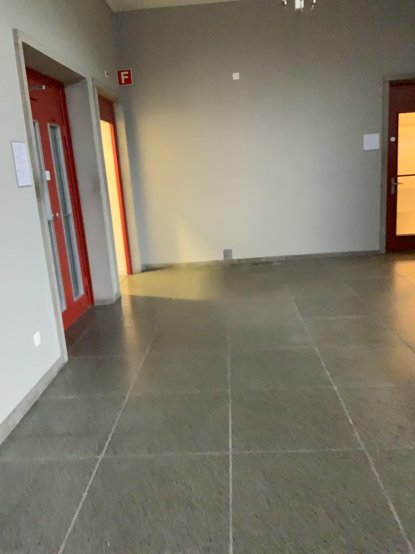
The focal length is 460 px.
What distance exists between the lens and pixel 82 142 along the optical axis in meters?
4.96

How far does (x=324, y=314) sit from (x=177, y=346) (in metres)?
1.48

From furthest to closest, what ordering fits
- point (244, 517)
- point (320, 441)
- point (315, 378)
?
point (315, 378) > point (320, 441) > point (244, 517)

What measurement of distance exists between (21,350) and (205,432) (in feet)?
4.40

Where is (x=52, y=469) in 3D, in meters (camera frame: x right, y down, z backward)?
(-0.79, 1.02, -2.37)

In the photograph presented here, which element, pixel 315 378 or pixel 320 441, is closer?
pixel 320 441

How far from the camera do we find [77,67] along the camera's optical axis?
14.8ft

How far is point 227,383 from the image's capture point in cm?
318

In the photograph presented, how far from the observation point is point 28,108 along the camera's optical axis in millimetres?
3234

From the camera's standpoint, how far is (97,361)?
3674 mm

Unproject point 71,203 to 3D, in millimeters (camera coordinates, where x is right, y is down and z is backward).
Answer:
(-1381, -689, -4719)

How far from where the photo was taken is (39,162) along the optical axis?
3.78 meters

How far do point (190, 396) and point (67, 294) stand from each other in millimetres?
2006

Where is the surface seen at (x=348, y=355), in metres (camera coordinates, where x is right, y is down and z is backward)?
(1.06, 0.63, -3.47)

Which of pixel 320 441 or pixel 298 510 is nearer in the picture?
pixel 298 510

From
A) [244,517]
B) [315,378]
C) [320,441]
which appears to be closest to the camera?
[244,517]

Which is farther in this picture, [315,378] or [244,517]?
[315,378]

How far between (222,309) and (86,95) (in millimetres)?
2730

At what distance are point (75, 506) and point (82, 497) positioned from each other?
0.06 meters

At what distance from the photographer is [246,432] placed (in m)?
2.58

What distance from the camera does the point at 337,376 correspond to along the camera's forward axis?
3.14 metres

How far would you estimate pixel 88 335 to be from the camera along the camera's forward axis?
13.9ft

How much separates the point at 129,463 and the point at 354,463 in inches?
44.4
